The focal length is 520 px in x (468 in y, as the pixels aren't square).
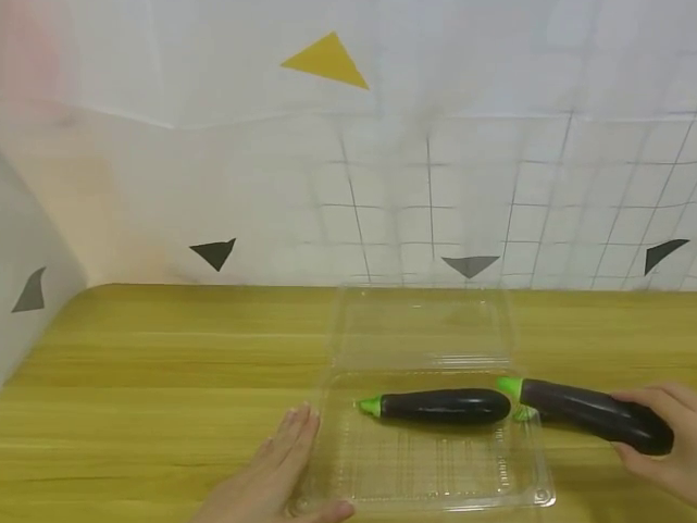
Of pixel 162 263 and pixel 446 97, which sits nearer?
pixel 446 97

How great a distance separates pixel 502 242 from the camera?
2.138 feet

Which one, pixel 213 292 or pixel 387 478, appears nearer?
pixel 387 478

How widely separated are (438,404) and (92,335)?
0.438 metres

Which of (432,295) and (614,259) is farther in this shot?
(432,295)

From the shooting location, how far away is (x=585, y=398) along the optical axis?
398mm

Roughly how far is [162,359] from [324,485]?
0.276 m

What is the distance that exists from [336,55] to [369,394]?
37.7cm

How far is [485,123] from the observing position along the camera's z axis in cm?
52.6

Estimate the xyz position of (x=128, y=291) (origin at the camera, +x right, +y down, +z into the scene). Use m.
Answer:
(-0.287, 0.048, 0.773)

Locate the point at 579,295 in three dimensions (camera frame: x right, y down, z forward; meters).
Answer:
(0.325, 0.051, 0.684)

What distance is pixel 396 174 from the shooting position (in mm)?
585

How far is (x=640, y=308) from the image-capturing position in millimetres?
651

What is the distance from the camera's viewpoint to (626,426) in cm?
37.5

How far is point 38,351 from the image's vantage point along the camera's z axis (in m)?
0.699

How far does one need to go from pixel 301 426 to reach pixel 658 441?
0.317 m

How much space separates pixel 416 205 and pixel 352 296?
0.608ft

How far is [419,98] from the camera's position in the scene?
513 millimetres

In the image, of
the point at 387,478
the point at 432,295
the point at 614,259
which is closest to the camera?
the point at 387,478

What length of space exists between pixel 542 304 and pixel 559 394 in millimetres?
271

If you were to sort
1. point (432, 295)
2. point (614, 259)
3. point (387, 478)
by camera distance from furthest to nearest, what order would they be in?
point (432, 295) > point (614, 259) > point (387, 478)

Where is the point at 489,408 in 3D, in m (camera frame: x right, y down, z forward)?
(0.155, 0.181, 0.547)

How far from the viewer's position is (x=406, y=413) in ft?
1.813
